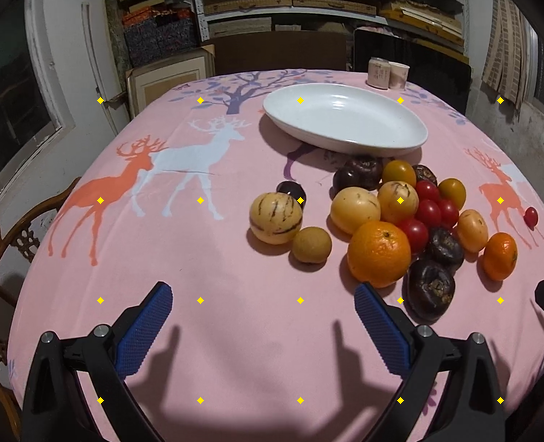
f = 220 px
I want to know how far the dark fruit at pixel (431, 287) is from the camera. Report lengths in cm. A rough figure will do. Approximately 12 cm.
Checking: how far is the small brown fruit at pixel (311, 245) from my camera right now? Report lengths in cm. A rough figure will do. Approximately 15 cm.
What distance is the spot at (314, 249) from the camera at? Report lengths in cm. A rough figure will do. Approximately 15 cm.
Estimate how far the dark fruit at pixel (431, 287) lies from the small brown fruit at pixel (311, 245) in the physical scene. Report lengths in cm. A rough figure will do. Approximately 10 cm.
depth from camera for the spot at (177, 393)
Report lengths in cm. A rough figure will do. Approximately 10 cm.
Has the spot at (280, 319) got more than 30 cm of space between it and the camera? No.
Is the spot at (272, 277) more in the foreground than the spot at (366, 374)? No.
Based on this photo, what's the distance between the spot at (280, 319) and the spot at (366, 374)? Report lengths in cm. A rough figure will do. Approximately 7 cm.
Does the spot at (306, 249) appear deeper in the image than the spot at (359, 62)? No.
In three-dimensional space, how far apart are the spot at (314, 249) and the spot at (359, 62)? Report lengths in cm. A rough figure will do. Approximately 142 cm.
